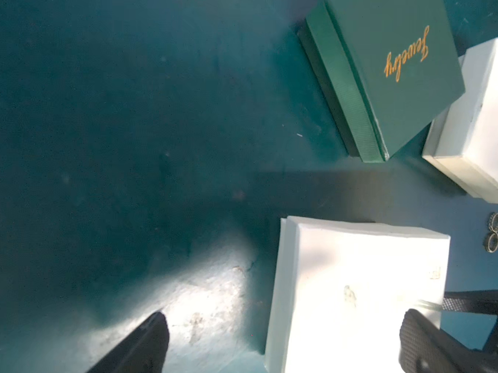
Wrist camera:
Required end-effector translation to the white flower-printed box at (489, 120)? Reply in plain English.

About 14.4 centimeters to the right, 4.0 centimeters up and 10.6 centimeters forward.

